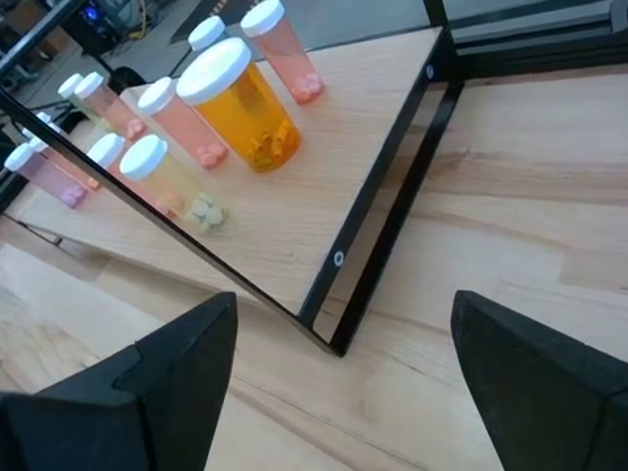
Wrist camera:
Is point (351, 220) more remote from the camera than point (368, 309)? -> nope
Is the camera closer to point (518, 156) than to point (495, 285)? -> nope
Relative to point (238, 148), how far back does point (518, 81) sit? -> approx. 3.9 centimeters
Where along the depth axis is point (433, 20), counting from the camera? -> approx. 23.7 centimeters
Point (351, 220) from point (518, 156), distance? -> approx. 11.4 centimeters
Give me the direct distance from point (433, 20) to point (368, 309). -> approx. 16.1 centimeters
